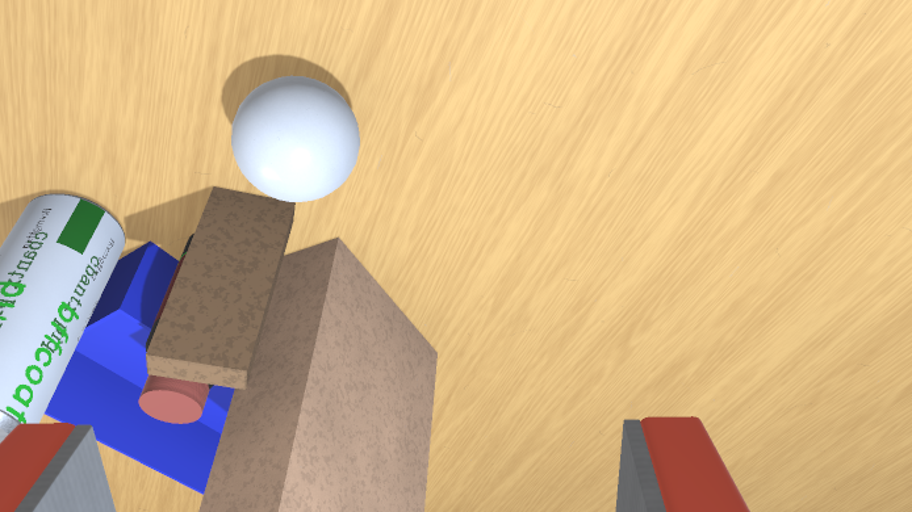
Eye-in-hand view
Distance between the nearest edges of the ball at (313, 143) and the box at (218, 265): 39 millimeters
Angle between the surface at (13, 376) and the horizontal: 90°
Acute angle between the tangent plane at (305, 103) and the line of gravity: 14°
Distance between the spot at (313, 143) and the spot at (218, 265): 92 millimeters
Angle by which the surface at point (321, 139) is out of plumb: 39°
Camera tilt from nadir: 47°
